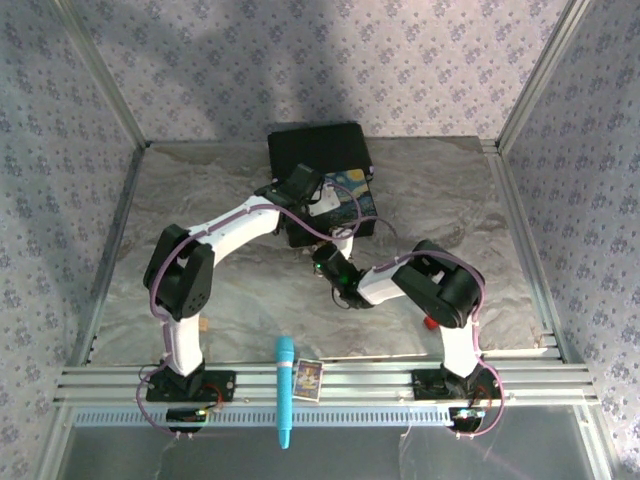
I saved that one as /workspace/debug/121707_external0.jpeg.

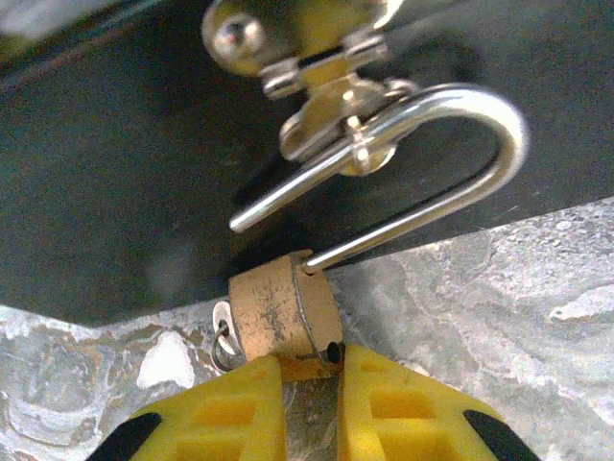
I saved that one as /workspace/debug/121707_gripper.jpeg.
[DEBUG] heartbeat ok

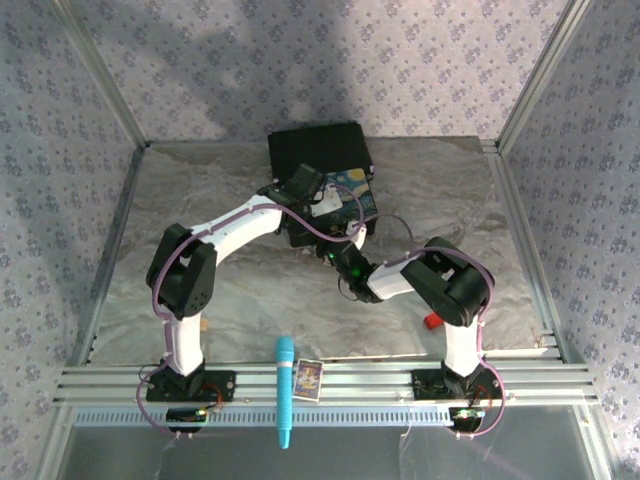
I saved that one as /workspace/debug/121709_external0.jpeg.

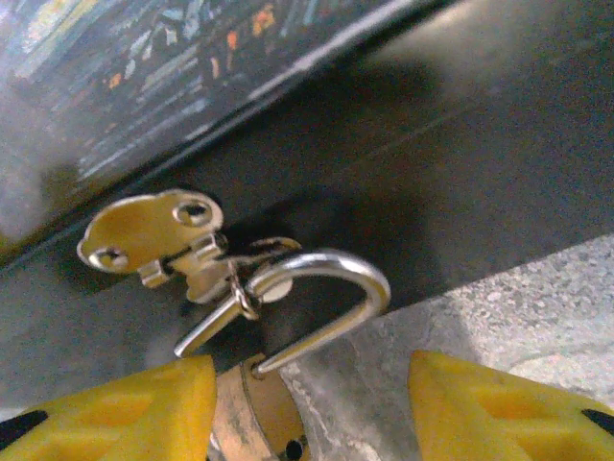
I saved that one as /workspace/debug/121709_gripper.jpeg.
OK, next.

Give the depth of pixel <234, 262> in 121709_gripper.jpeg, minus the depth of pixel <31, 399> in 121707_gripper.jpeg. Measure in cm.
-6.5 cm
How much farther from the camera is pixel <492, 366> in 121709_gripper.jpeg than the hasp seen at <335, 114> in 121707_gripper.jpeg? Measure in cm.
3.8 cm
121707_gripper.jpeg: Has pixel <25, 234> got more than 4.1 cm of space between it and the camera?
yes
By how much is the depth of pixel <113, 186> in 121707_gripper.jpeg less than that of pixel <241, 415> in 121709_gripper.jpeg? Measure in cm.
4.7 cm
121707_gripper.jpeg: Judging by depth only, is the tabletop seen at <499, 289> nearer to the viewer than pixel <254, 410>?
no
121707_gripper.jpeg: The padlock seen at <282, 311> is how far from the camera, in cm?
8.6 cm
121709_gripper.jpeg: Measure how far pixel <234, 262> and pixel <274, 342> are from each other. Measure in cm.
4.0 cm
